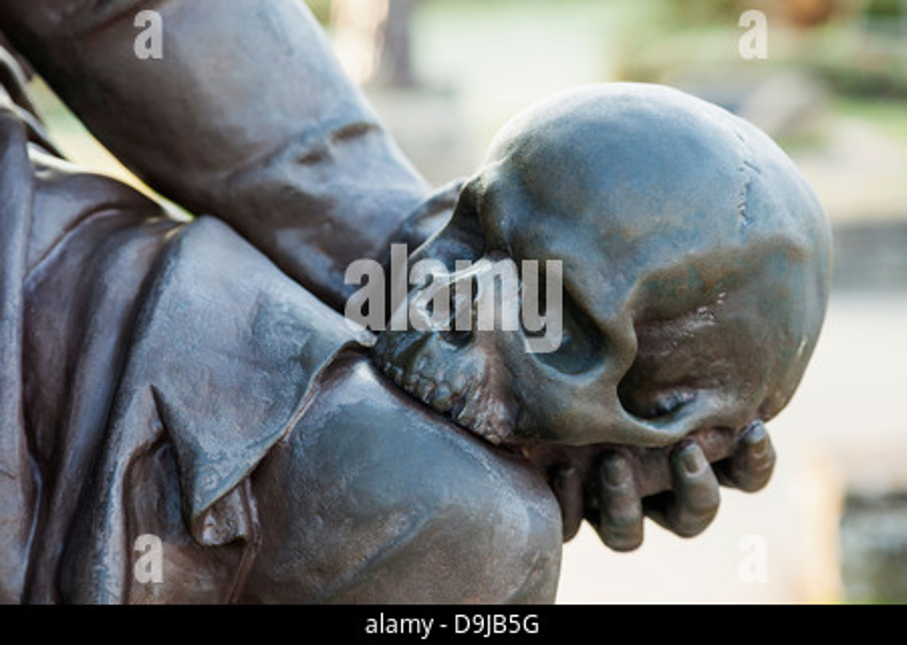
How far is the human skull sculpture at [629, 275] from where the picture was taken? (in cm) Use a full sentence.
Relative to the camera, the human skull sculpture at [629, 275] sits at a depth of 84.8 cm.
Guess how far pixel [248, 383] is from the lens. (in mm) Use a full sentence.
From the viewpoint of this photo, pixel [248, 383] is 871 mm away.
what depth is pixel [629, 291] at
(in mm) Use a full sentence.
From where the picture was taken, pixel [629, 291] is about 846 mm away.
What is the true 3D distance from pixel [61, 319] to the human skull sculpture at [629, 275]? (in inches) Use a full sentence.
The segment joining pixel [61, 319] and the human skull sculpture at [629, 275] has a length of 9.9 in.
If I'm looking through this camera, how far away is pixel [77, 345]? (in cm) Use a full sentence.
The camera is separated from pixel [77, 345] by 89.2 cm.
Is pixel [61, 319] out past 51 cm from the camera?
yes
